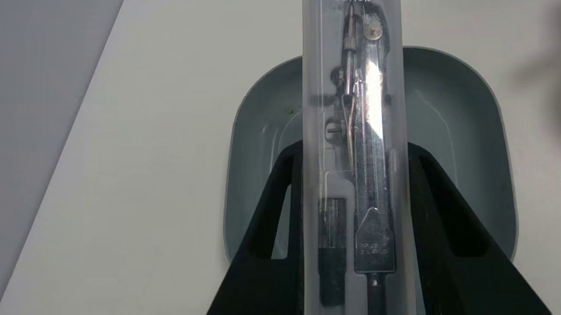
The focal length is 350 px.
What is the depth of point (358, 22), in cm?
12.0
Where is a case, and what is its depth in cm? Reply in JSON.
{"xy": [358, 230], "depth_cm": 10.9}
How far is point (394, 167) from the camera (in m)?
0.113
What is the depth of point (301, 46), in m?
0.234
